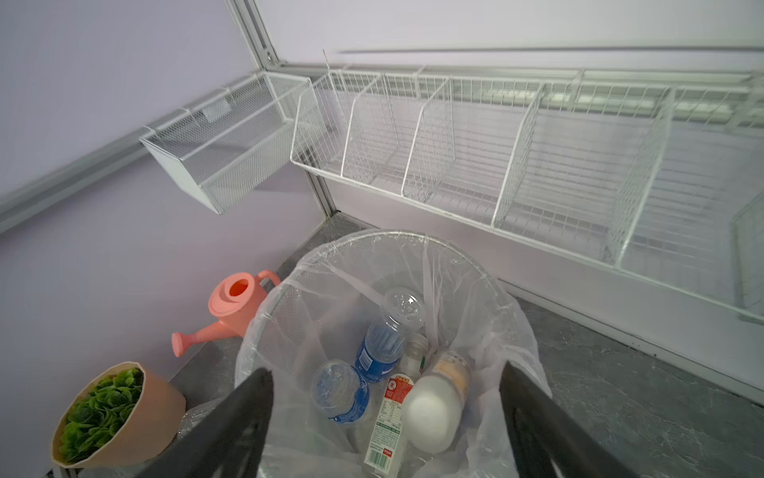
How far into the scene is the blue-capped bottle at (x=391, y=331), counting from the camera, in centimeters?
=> 41.8
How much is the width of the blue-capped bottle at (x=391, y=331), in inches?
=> 2.5
